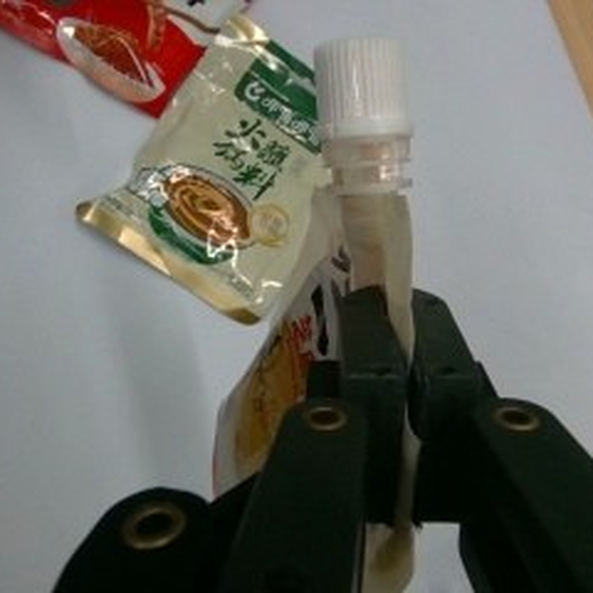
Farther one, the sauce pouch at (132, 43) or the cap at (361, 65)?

The sauce pouch

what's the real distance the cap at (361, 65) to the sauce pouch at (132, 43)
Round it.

30 cm

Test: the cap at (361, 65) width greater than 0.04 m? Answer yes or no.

No

